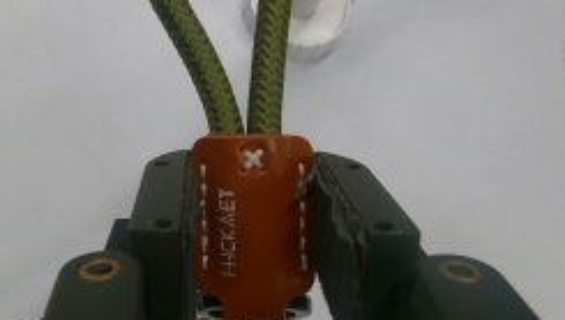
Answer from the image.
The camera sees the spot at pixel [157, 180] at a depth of 0.095 metres.
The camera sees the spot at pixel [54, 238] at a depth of 0.220 metres.
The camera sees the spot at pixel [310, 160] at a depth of 0.111 metres.
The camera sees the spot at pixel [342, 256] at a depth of 0.089 metres.
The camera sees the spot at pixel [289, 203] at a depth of 0.107 metres.
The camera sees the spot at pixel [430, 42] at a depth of 0.323 metres.
